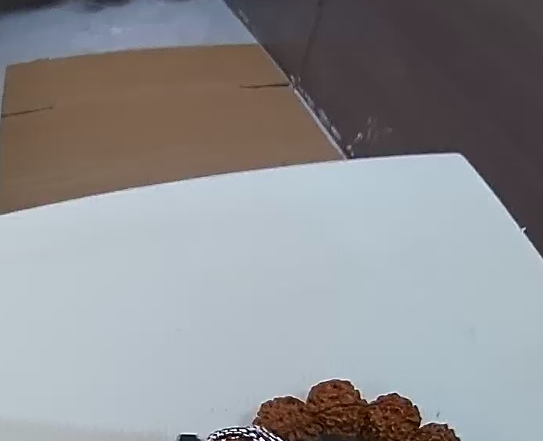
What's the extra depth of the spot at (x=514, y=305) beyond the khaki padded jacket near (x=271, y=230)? I don't see a khaki padded jacket.
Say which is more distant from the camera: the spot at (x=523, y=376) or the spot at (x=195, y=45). the spot at (x=195, y=45)
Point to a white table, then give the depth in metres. (x=18, y=329), 0.140 metres
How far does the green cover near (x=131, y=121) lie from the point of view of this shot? I don't see any green cover in this image.
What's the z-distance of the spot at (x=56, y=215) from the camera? 0.176 metres from the camera.
